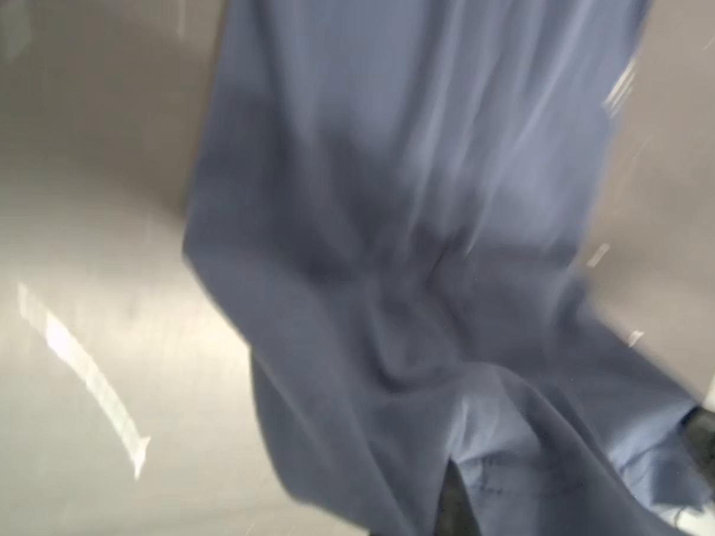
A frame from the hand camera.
Q1. Point (241,376) is how far from the camera (cm)?
A1. Roughly 18.4 cm from the viewpoint.

Q2. What's the extra depth of point (465,172) beyond point (73,271) (cm)?
A2. 3.6 cm behind.

Q3. camera to point (599,32) longer than camera to point (287,106)? (Y/N)
A3. Y.

Q4. distance from camera to point (500,145) (cm)?
A4. Estimated at 18.8 cm.

